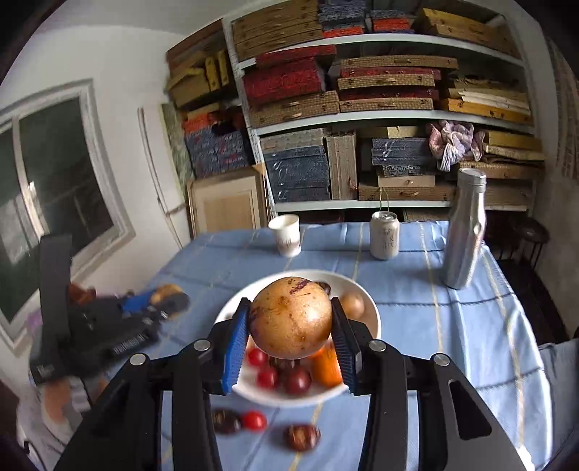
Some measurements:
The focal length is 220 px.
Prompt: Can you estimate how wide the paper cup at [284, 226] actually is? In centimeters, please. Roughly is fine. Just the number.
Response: 6

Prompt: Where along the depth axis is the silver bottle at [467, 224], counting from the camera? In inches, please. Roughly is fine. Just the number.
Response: 11

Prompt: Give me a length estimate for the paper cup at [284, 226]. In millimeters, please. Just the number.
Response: 102

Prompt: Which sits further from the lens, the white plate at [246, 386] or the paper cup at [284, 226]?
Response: paper cup

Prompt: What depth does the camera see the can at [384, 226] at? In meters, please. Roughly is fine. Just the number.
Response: 0.41

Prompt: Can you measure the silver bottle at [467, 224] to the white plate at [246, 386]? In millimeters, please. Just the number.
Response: 405

